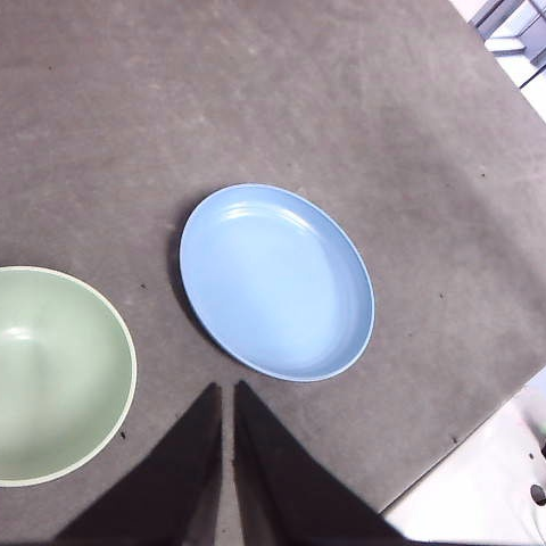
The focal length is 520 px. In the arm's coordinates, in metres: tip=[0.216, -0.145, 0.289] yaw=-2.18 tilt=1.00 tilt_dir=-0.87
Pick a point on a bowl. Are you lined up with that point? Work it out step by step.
Bowl: at (14, 372)
Spot straight below the gripper: (76, 541)
Error right in the picture ≈ -0.060 m
Error up in the picture ≈ 0.102 m
Picture right, in the arm's axes = (cos(yaw), sin(yaw)) = (cos(-2.18), sin(-2.18)) = (-0.572, -0.820)
Picture up, in the arm's axes = (-sin(yaw), cos(yaw)) = (0.820, -0.572)
Move = error right × picture right + error up × picture up = -0.060 × (-0.572, -0.820) + 0.102 × (0.820, -0.572) = (0.118, -0.009) m
Target = tip + move = (0.216, -0.145) + (0.118, -0.009) = (0.334, -0.154) m
Distance to move = √(0.118² + (-0.009)²) = 0.118 m
Lined up (within 0.02 m)? 0.118 ≥ 0.02, so no
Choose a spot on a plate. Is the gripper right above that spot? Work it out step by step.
Plate: at (276, 280)
Spot straight below the gripper: (76, 541)
Error right in the picture ≈ 0.149 m
Error up in the picture ≈ 0.226 m
Picture right, in the arm's axes = (cos(yaw), sin(yaw)) = (cos(-2.18), sin(-2.18)) = (-0.572, -0.820)
Picture up, in the arm's axes = (-sin(yaw), cos(yaw)) = (0.820, -0.572)
Move = error right × picture right + error up × picture up = 0.149 × (-0.572, -0.820) + 0.226 × (0.820, -0.572) = (0.100, -0.251) m
Target = tip + move = (0.216, -0.145) + (0.100, -0.251) = (0.316, -0.396) m
Distance to move = √(0.100² + (-0.251)²) = 0.270 m
Lined up (within 0.02 m)? 0.270 ≥ 0.02, so no
